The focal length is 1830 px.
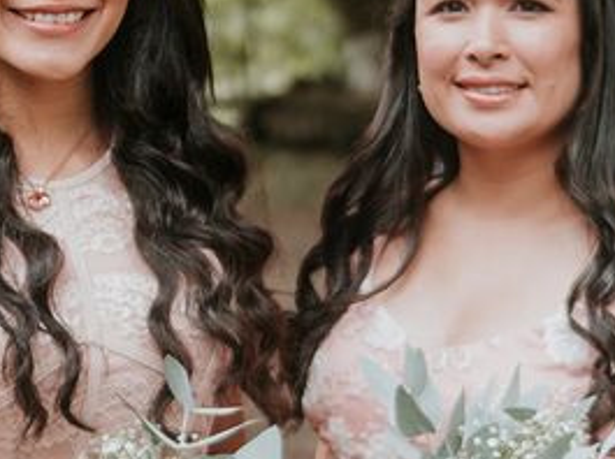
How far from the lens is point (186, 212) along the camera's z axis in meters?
2.82

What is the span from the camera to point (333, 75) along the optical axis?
2311 centimetres

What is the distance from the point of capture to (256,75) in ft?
88.1

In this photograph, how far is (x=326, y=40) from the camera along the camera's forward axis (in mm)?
26711

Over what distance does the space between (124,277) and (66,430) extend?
9.5 inches

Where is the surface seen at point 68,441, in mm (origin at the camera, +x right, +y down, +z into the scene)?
(-347, 308, 2656)

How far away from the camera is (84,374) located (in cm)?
262

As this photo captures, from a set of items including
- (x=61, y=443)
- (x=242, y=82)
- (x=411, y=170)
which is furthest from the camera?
(x=242, y=82)

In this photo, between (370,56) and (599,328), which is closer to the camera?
(599,328)

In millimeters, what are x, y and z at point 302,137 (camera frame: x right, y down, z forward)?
(-48, -947, 18929)

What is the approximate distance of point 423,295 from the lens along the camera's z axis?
2992 mm

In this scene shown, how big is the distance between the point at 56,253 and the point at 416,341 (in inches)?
24.2

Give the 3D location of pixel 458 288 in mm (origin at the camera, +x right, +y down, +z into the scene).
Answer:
(242, 95, 2978)

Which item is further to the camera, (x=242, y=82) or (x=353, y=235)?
(x=242, y=82)

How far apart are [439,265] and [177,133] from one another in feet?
1.60

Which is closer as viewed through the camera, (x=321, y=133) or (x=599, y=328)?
(x=599, y=328)

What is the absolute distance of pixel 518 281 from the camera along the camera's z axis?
295 cm

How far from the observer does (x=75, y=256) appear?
107 inches

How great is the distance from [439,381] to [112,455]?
0.60 meters

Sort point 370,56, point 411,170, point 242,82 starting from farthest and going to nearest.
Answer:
point 242,82 → point 370,56 → point 411,170

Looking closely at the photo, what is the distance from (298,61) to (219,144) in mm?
24133

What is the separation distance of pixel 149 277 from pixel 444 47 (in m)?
0.59

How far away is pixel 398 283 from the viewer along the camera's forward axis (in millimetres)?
3031
